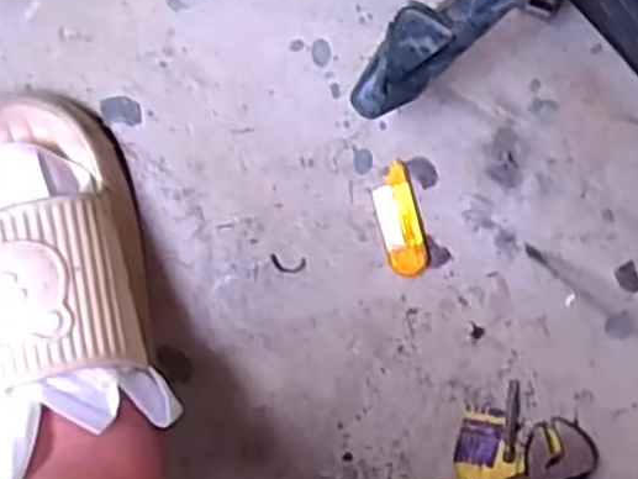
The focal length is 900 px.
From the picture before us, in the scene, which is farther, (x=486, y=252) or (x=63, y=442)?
(x=486, y=252)

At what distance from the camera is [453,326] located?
54.8cm

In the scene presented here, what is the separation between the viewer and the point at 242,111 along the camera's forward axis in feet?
1.726

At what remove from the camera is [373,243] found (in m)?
0.539

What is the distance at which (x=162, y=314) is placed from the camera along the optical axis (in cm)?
53.8

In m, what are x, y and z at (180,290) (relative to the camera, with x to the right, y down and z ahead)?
(-0.080, 0.030, 0.537)

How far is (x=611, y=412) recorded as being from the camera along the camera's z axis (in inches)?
22.12

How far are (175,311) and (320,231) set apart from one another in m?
0.097

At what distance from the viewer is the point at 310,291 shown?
541 millimetres

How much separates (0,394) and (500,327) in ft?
0.929

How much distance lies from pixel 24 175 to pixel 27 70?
6.8 centimetres

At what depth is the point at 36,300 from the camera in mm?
461

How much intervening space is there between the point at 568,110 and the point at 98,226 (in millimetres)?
282

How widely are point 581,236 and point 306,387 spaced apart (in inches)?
7.58

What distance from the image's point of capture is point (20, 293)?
1.517 feet

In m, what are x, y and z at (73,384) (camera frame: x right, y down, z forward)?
(-0.120, 0.071, 0.455)

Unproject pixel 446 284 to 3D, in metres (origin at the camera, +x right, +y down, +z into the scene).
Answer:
(0.078, 0.028, 0.545)

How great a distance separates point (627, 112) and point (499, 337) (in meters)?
0.160

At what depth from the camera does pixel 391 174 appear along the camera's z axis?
53.2cm
